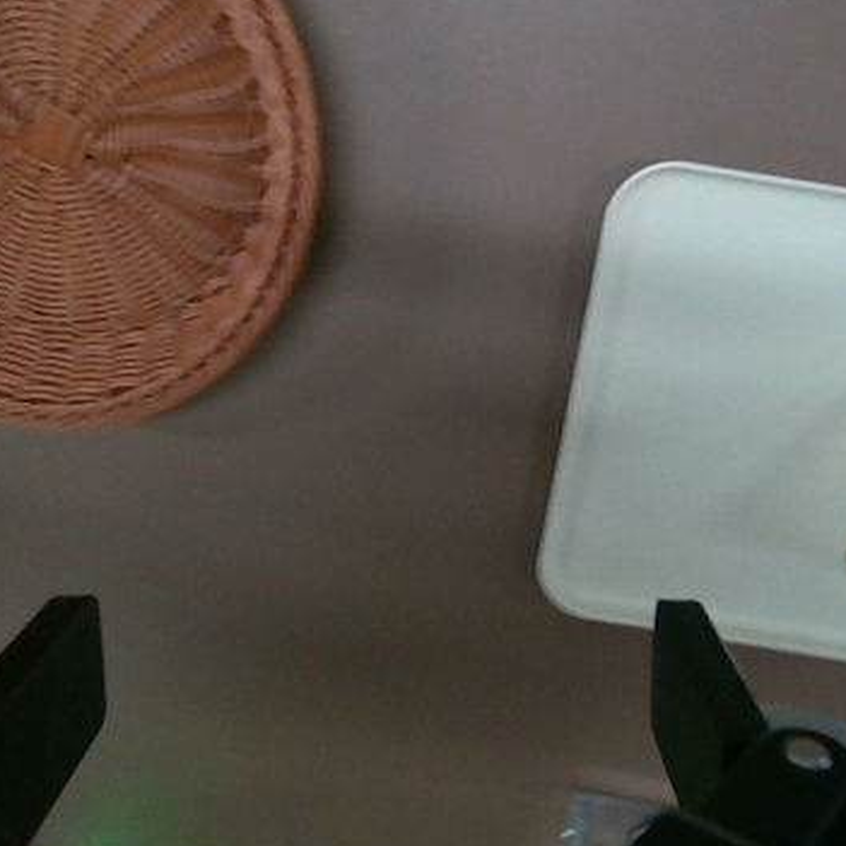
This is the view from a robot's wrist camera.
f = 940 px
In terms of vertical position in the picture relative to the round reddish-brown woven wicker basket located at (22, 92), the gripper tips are further down.
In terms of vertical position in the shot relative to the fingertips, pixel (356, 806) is further down.
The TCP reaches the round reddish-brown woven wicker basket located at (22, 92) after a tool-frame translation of 21 cm left, 11 cm up and 34 cm forward.
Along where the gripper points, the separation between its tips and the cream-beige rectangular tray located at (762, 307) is 34 cm.
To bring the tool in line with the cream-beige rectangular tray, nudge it right.
